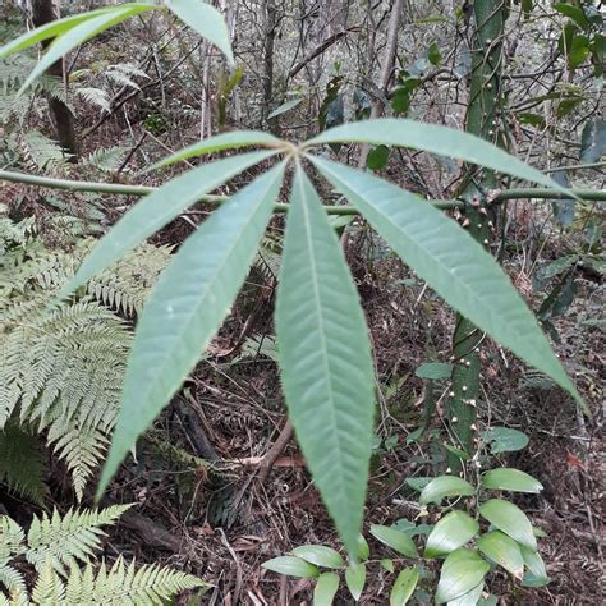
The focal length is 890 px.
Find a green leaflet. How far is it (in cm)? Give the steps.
Location: (326, 361)
Edge pixels: (299, 169), (353, 552)
Apparent size = √((353 − 299)² + (552 − 169)²) = 387 px
Physical size ≈ 13.0 cm
Depth = focal length × physical size ÷ apparent size = 890 × 13.0 ÷ 387 = 29.9 cm
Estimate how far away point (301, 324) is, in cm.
30.2
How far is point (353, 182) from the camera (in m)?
0.332
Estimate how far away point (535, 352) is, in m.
0.303
